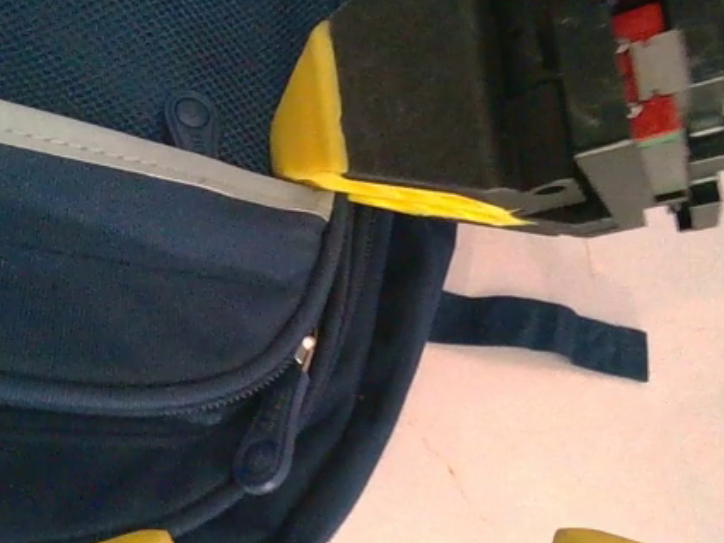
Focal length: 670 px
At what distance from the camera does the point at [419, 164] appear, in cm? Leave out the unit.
13.2
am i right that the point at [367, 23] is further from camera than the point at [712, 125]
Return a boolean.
True
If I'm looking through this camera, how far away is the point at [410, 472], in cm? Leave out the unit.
25.5
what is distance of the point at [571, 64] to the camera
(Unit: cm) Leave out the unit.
10.3
